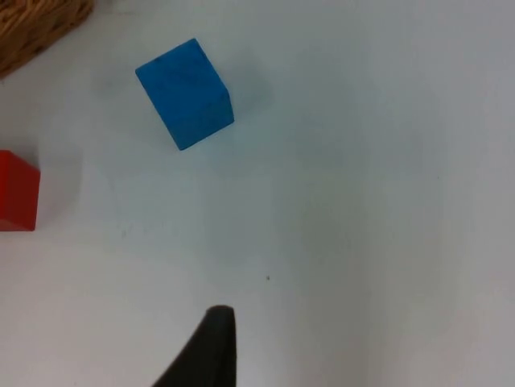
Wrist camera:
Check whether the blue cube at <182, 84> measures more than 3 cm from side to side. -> yes
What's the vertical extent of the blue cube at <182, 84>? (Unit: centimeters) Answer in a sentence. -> The blue cube at <182, 84> stands 4.9 cm high.
